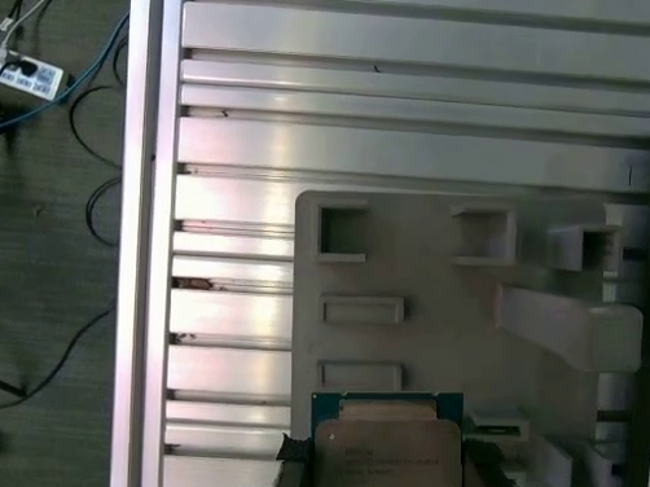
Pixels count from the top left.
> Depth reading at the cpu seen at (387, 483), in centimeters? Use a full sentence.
The estimated depth of the cpu seen at (387, 483) from the camera is 14 centimeters.
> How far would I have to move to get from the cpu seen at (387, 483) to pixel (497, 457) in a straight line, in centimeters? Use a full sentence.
The distance from the cpu seen at (387, 483) to pixel (497, 457) is 3 centimeters.
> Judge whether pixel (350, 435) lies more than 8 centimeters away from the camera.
yes
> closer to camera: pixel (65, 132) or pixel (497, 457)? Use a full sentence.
Between pixel (65, 132) and pixel (497, 457), the lens is nearest to pixel (497, 457).
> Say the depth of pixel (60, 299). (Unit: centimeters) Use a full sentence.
Looking through the camera, pixel (60, 299) is about 120 centimeters away.
